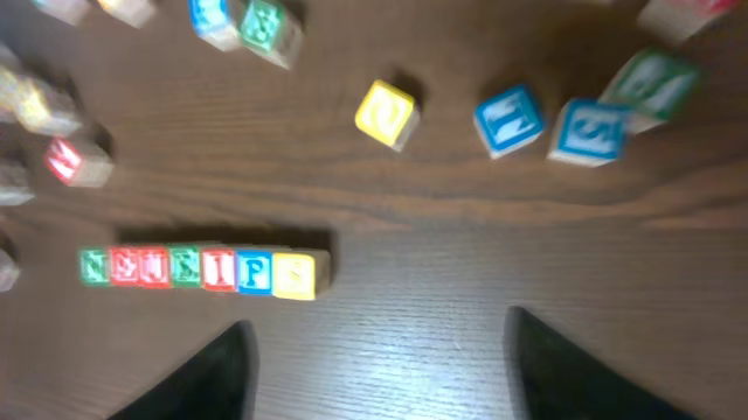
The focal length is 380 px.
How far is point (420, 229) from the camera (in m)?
0.266
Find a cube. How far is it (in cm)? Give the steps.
Pixel: (388, 116)
Opposite edges: (375, 138), (401, 92)
Size in pixels = sqrt((401 - 375)**2 + (138 - 92)**2) = 53 px
True size ~ 3.3 cm
Distance = focal length * true size / size in pixels = 380 * 3.3 / 53 = 23.7 cm
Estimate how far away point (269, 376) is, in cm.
30.0
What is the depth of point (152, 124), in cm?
33.2
